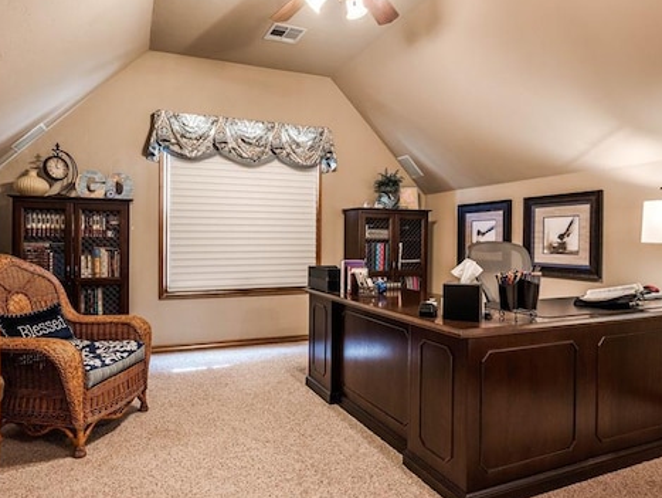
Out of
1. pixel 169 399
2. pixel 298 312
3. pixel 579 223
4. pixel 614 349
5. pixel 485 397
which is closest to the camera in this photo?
pixel 485 397

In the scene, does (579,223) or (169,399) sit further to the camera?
(579,223)

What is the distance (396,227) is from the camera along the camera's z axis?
17.8 ft

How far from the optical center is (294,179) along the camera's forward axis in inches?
211

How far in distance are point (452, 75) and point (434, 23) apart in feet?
1.59

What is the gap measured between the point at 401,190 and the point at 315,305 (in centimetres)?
254

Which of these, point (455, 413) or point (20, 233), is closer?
point (455, 413)

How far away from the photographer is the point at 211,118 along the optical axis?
486 centimetres

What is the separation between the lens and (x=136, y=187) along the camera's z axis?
4.60 meters

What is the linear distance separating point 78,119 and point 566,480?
4.84 meters

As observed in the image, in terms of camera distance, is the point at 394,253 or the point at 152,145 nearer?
the point at 152,145

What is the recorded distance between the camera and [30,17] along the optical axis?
239cm

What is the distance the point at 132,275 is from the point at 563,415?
395 centimetres

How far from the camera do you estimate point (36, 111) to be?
3535mm

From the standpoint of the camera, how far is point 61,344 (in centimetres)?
238

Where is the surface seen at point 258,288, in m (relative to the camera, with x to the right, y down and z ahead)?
(-0.84, 0.46, 5.17)

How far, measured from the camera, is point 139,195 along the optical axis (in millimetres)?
4604

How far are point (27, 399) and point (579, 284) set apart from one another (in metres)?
4.39

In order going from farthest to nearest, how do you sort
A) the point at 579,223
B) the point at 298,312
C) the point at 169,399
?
the point at 298,312
the point at 579,223
the point at 169,399

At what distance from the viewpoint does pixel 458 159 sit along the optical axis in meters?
5.09

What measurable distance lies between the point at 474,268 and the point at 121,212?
10.7 ft

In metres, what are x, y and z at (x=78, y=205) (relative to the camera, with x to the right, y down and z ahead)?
(-2.30, -0.40, 4.02)

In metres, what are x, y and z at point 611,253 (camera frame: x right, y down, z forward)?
(2.34, 0.04, 3.96)
